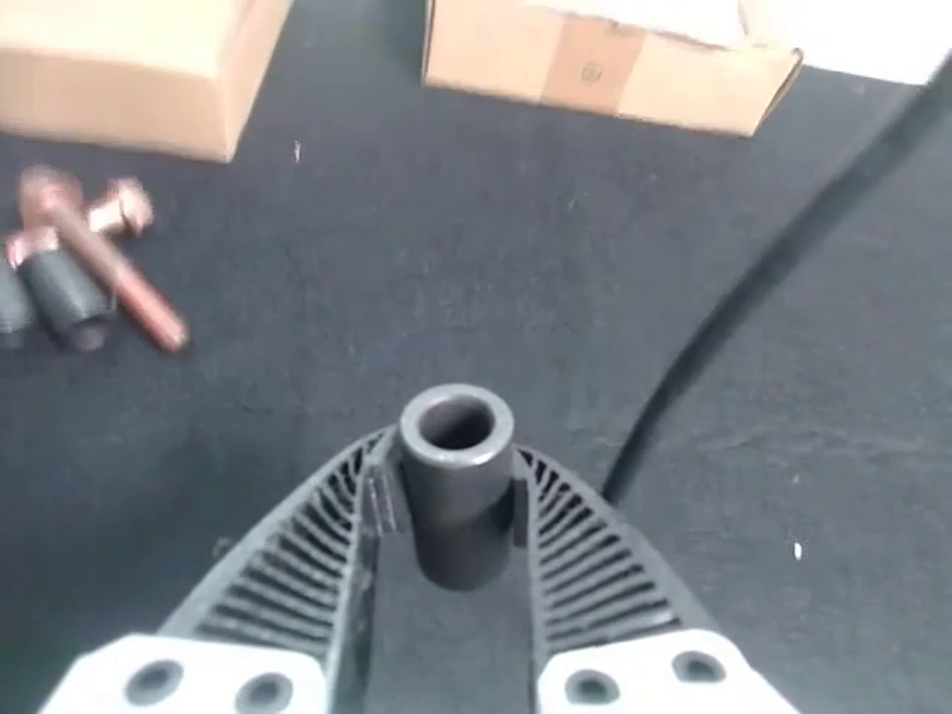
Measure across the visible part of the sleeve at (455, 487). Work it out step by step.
True size ~ 1.9 cm
Edges: (404, 488), (513, 486)
Size in the image = sqrt((513 - 404)**2 + (488 - 486)**2) = 109 px
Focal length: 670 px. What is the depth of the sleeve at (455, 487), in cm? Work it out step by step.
Distance from the camera = focal length * true size / size in the image = 670 * 1.9 / 109 = 11.7 cm
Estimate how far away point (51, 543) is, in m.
0.177
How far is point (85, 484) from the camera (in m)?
0.188
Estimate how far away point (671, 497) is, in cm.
22.5
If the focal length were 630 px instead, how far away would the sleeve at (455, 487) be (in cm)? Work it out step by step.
Distance from the camera = focal length * true size / size in the image = 630 * 1.9 / 109 = 11.0 cm
